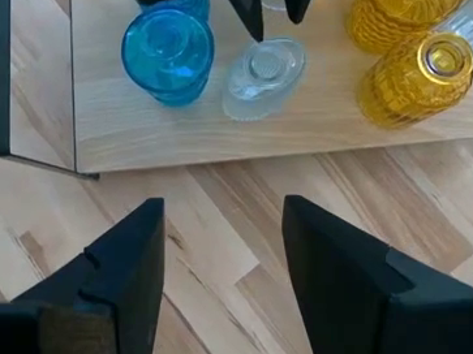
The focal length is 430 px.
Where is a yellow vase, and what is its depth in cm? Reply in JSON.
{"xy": [416, 83], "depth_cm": 29.1}
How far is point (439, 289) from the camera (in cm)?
6.1
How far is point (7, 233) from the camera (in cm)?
42.8
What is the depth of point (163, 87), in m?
0.310
